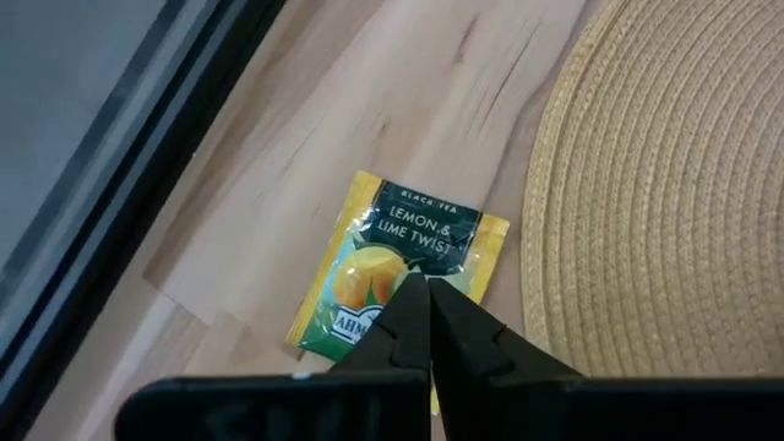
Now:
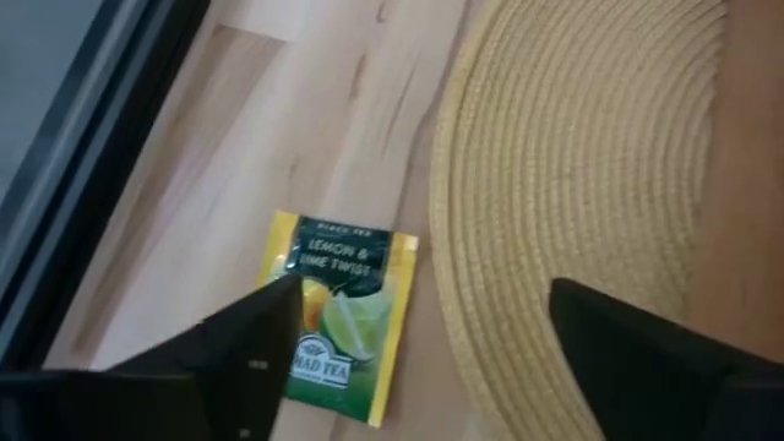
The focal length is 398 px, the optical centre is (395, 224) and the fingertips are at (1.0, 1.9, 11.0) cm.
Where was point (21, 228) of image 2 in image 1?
[105, 162]
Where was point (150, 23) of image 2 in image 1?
out of view
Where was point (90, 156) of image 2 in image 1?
[179, 92]
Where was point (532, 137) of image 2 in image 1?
[658, 132]
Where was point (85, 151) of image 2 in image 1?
[177, 87]
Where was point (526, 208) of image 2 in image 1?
[637, 210]
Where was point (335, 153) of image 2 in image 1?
[429, 119]
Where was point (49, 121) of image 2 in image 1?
[138, 57]
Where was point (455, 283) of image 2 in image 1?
[542, 279]
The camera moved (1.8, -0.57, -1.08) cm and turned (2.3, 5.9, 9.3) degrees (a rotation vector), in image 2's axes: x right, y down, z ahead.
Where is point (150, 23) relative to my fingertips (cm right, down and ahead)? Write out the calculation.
In image 1: out of view, so can't triangulate
Estimated depth ≈ 19.0 cm
Right of the camera ≈ -11.9 cm
Down from the camera ≈ -9.7 cm
Offset = (right, down, depth) − fingertips = (-11.9, -9.7, 19.0) − (1.0, 1.9, 11.0) = (-12.9, -11.6, 8.0) cm
If I closed now, would that point be between the fingertips? no
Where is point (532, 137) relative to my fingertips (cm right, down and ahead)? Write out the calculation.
In image 1: (658, 132)
Lens distortion: small
Without the rotation = (658, 132) rotated by (-2.3, -5.9, -9.3) degrees = (585, 118)
Parallax in x = 585 − 532 = 53 px
Pixels from centre = 585 − 395 = 190 px
Depth = (focal length × move right − pixels from centre × move ahead) ÷ parallax = (398 × 1.8 − 190 × (-1.08)) ÷ 53 = (716.4 − (-205.2)) ÷ 53 = 921.6 ÷ 53 = 17.4 cm
Right of the camera = (x − centre x) × depth ÷ focal length = (532 − 395) × 17.4 ÷ 398 = 6.0 cm
Down from the camera = (y − centre y) × depth ÷ focal length = (137 − 224) × 17.4 ÷ 398 = -3.8 cm
Offset = (right, down, depth) − fingertips = (6.0, -3.8, 17.4) − (1.0, 1.9, 11.0) = (5.0, -5.7, 6.4) cm
If I closed now, would that point be between the fingertips? no
